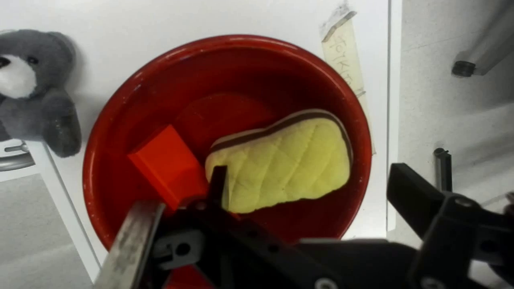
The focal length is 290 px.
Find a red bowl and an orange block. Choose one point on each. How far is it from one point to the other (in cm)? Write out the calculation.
Red bowl: at (237, 68), depth: about 16.9 cm
Orange block: at (170, 164), depth: about 17.6 cm
Offset across the image: about 6.9 cm
Depth offset = 17.6 - 16.9 = 0.7 cm
Total distance = sqrt(offset across the image^2 + depth offset^2) = sqrt(6.9^2 + 0.7^2) = 6.9 cm
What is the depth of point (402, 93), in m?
1.187
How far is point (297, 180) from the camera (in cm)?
16.1
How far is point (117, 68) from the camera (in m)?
0.179
